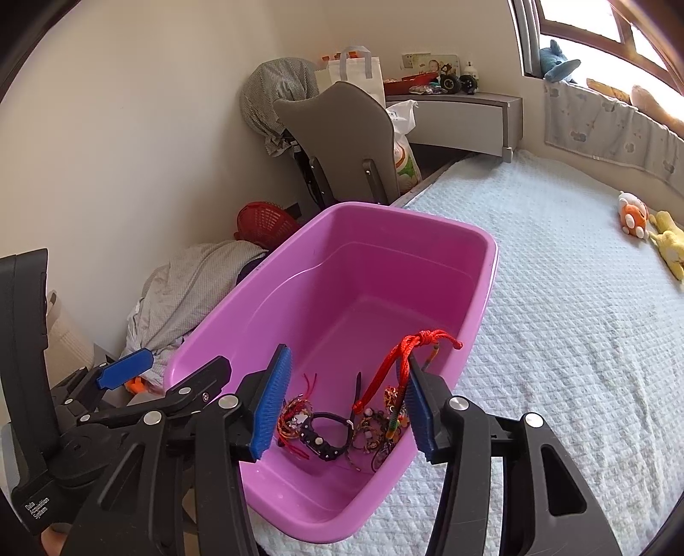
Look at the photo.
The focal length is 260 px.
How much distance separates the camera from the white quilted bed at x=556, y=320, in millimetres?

Looks like 356 mm.

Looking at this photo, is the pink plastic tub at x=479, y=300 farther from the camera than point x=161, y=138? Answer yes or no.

no

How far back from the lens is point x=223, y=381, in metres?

The camera is 0.14 m from point x=223, y=381.

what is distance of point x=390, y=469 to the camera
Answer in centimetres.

Around 14 cm.

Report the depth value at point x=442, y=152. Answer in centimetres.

It's 89 cm away.

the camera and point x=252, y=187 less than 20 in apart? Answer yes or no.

no

